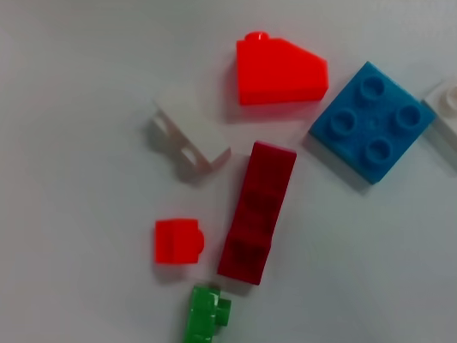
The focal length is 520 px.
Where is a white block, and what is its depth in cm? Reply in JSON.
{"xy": [188, 141], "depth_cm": 18.2}
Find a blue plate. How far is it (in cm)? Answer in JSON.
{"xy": [370, 121], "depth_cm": 18.6}
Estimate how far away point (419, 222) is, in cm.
19.0
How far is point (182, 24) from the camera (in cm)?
19.9
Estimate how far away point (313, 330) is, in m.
0.188
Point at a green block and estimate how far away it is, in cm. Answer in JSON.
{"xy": [201, 333], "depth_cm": 17.6}
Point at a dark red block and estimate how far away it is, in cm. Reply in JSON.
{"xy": [258, 213], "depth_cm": 18.5}
